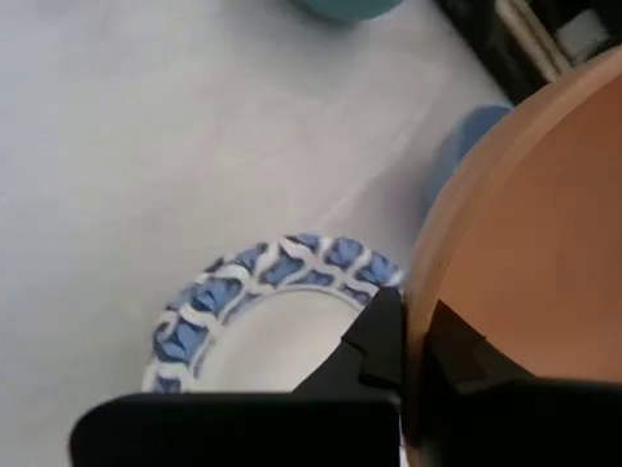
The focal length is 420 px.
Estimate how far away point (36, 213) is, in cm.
24.6
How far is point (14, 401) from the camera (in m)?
0.213
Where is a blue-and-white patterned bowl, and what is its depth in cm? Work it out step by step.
Pixel: (341, 257)
Opposite edges: (153, 345), (390, 261)
Size in the image = √((390 - 153)² + (345 - 261)²) = 251 px
Real size ≈ 14.9 cm
Depth = focal length · real size / size in the image = 420 · 14.9 / 251 = 24.9 cm
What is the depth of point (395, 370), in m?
0.064
